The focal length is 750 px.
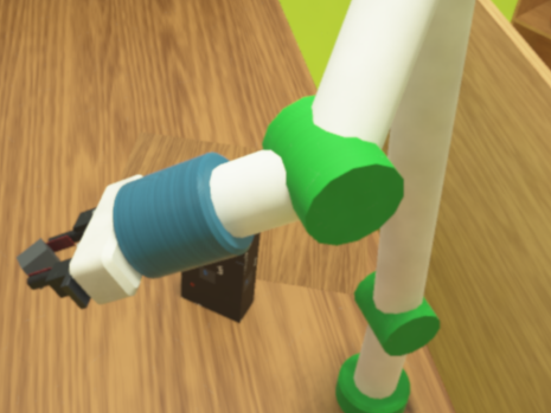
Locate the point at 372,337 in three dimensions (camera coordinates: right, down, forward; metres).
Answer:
(0.100, 0.135, 0.785)

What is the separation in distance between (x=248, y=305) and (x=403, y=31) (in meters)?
0.585

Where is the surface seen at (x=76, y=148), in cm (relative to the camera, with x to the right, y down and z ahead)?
(-31.2, -9.1, 115.9)

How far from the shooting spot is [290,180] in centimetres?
43.0

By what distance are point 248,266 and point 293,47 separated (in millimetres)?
655

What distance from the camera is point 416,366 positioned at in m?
0.921

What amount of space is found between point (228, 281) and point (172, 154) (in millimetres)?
335

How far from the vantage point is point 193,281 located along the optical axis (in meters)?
0.929

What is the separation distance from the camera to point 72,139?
3.853ft

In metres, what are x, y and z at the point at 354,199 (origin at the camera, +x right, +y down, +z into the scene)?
(0.044, -0.004, 0.423)

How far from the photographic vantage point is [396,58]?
0.422 metres

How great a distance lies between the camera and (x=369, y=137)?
42.8 centimetres

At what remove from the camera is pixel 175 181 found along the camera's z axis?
1.510ft

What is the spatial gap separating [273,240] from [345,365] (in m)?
0.239

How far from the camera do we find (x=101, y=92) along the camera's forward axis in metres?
1.269

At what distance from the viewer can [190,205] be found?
450 millimetres
